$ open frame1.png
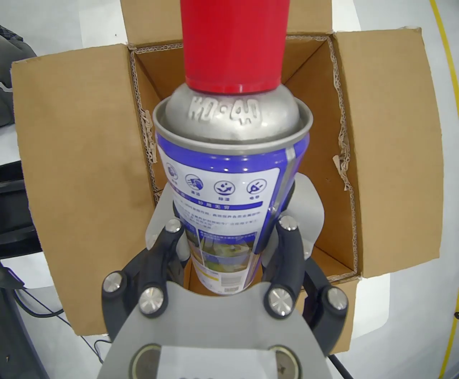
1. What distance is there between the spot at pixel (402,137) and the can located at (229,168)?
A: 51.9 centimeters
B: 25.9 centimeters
B
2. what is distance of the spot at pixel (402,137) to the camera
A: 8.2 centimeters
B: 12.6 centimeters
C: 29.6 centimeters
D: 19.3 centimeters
D
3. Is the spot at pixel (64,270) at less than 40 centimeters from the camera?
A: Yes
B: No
A
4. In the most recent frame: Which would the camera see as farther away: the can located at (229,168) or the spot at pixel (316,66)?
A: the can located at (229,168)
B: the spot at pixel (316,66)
B
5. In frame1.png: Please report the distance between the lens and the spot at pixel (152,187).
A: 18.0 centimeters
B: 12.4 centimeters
A
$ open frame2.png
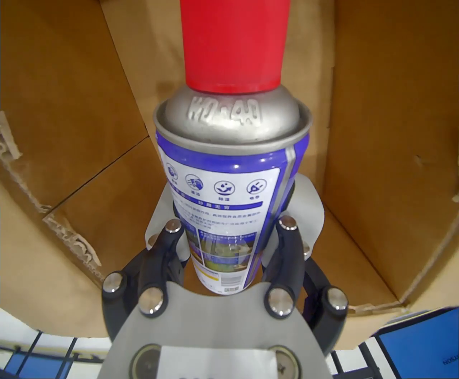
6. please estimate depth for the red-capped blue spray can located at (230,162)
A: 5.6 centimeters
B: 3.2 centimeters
A
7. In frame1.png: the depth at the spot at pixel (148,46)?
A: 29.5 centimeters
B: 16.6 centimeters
B
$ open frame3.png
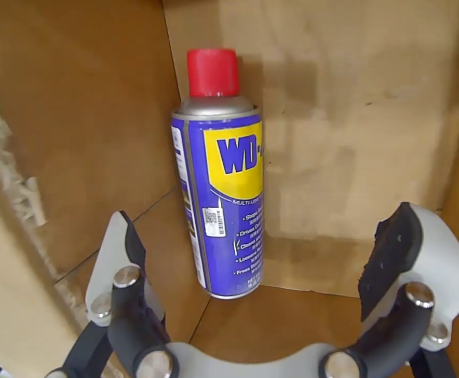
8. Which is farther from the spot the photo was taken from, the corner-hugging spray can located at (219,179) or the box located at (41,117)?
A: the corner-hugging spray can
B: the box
A
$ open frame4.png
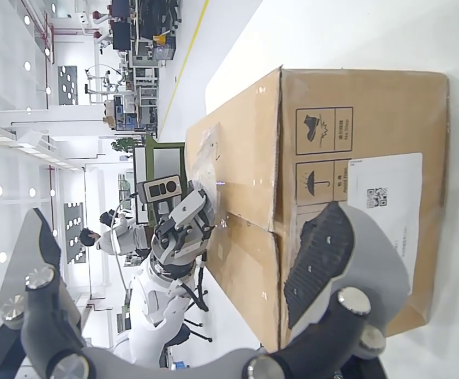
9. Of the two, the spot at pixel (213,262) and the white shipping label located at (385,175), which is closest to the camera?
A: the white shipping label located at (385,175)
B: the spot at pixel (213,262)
A
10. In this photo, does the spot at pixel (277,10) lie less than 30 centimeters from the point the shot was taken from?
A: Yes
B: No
B
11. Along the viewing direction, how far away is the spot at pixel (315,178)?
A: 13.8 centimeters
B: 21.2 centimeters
B
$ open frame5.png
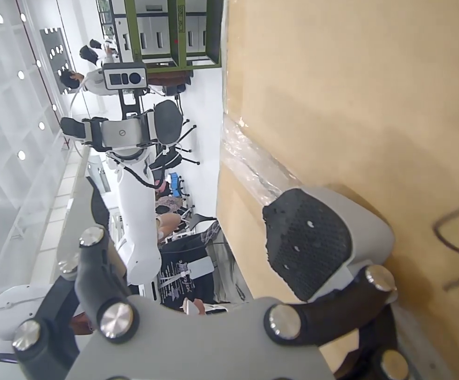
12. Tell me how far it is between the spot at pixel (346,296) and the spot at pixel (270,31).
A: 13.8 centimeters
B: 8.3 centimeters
A
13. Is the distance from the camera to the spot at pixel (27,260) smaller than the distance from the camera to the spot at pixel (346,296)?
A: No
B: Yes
A
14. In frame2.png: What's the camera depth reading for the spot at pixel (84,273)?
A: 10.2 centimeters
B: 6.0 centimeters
A
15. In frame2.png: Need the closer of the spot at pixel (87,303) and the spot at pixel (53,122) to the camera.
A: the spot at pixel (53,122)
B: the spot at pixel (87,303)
A
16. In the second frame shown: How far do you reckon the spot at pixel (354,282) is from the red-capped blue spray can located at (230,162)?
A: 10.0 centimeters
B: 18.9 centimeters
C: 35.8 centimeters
B
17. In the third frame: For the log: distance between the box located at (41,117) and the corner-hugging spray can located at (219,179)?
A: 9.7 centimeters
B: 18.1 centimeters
A
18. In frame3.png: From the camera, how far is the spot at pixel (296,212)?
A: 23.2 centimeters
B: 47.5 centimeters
A
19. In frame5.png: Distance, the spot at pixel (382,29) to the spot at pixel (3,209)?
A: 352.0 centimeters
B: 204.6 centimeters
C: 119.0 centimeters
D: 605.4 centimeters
D
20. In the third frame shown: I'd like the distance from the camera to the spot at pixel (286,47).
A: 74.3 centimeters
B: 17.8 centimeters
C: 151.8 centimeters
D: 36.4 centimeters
B
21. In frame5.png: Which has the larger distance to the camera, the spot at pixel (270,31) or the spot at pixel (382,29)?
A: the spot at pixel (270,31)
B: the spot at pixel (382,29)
A
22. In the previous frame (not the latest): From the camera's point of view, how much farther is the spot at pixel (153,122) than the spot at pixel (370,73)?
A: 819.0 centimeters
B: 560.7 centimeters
B
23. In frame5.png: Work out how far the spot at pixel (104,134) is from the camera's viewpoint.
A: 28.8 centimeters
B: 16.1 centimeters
A
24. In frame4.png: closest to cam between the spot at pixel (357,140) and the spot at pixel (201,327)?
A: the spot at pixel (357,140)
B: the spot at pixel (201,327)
A
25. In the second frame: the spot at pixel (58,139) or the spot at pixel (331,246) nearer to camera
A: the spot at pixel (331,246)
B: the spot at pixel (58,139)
B
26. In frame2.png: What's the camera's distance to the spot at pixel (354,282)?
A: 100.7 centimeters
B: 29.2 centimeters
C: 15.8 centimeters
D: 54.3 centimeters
C
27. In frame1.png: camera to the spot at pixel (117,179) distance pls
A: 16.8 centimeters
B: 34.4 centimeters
A
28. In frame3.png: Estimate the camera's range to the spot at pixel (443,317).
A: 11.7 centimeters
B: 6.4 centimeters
B
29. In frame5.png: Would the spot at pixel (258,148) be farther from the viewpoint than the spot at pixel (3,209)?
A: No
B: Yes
A
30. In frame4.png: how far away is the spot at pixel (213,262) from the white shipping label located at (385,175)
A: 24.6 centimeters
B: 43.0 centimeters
A
